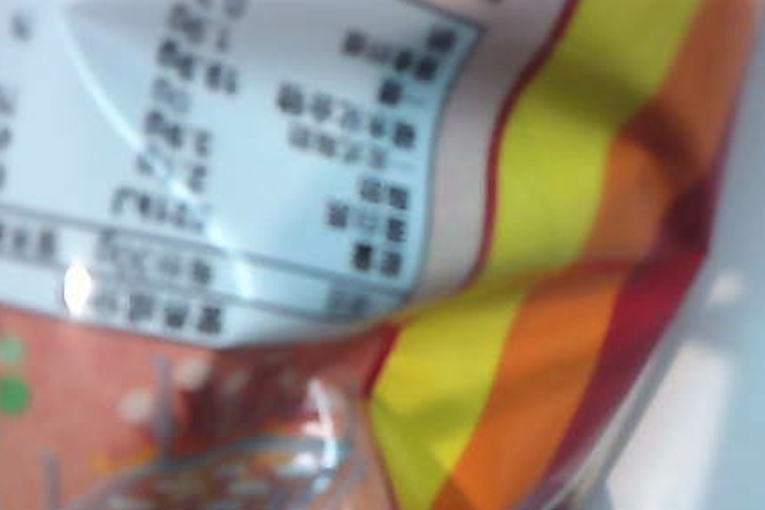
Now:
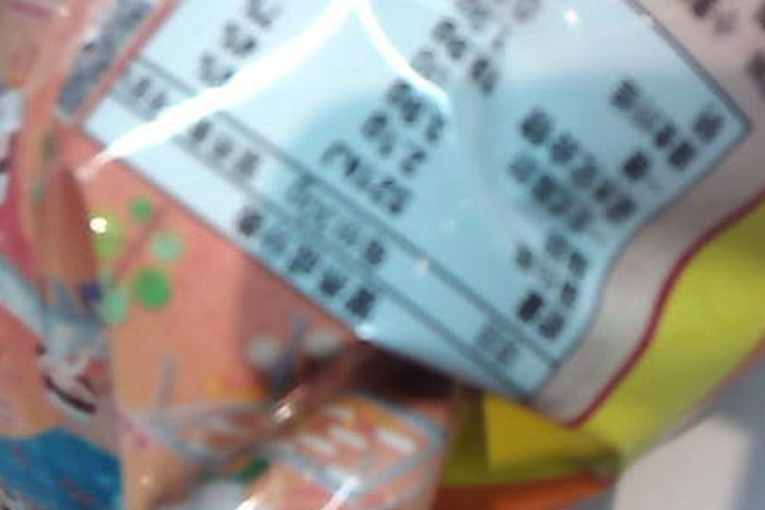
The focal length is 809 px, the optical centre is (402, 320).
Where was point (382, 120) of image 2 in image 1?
moved
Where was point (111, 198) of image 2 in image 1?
moved
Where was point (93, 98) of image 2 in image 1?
moved
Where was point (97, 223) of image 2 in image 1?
moved
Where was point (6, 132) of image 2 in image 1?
moved
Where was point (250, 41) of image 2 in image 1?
moved
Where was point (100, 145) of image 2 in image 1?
moved
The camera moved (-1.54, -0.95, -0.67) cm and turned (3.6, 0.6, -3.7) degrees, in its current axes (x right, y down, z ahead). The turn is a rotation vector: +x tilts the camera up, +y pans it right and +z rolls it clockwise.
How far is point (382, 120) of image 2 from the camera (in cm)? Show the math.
Match in image 1: it moved, so can't triangulate
Depth by eye ~ 6.6 cm
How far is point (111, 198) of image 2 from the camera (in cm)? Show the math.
Match in image 1: it moved, so can't triangulate
Depth by eye ~ 6.8 cm
